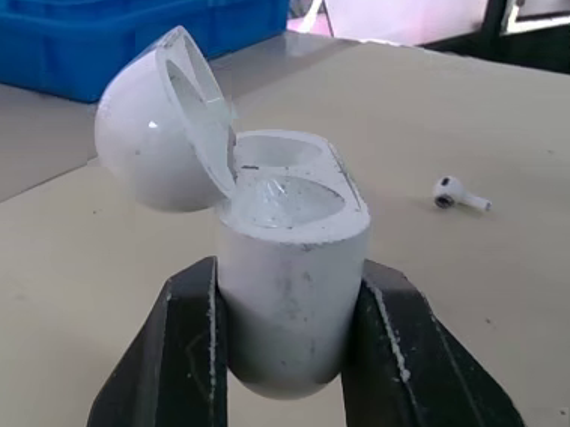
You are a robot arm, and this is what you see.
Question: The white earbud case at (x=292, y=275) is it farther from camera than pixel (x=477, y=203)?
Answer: no

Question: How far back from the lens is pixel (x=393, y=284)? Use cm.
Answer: 8.3 cm

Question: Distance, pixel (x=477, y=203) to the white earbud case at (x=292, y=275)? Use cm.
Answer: 25.7 cm

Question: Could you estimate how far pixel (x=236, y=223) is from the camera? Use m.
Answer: 0.076 m

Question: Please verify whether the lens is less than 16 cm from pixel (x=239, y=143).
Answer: yes

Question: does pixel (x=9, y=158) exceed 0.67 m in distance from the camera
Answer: no

